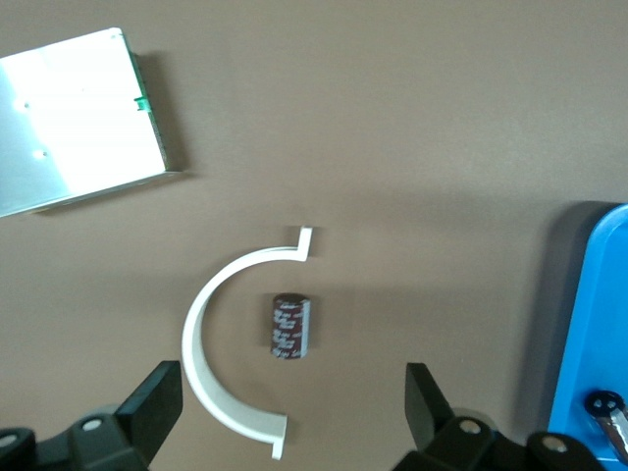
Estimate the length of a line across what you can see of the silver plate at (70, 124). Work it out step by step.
Actual size ≈ 10.2 cm
Opposite edges: (49, 45), (90, 197)
Apparent size = √((90 − 49)² + (197 − 45)²) = 157 px
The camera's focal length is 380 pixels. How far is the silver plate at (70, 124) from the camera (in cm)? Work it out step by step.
Distance = focal length × actual size ÷ apparent size = 380 × 10.2 ÷ 157 = 24.7 cm
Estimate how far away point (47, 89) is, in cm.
25.4
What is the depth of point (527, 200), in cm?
31.2
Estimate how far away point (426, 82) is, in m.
0.296
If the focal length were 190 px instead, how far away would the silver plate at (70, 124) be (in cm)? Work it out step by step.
Distance = focal length × actual size ÷ apparent size = 190 × 10.2 ÷ 157 = 12.3 cm
